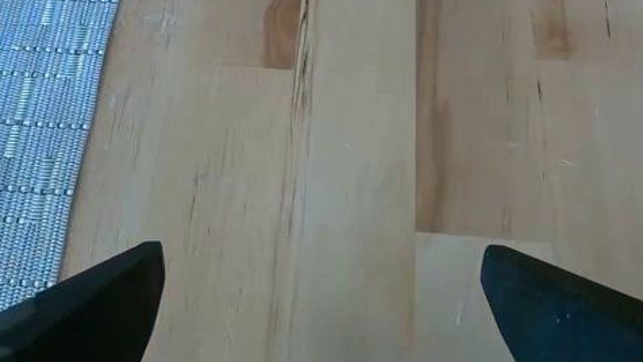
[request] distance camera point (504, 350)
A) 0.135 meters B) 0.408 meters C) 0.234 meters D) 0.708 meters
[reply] A)
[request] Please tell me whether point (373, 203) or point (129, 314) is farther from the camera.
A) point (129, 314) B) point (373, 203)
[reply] B)
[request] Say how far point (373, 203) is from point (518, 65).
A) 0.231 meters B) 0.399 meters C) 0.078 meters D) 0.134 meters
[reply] C)
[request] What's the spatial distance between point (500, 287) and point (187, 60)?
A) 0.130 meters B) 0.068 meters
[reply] A)
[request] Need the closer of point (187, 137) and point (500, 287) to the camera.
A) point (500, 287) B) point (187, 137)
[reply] A)
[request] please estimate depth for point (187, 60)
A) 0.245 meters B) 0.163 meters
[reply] B)
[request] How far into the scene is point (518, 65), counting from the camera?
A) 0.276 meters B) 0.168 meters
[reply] B)
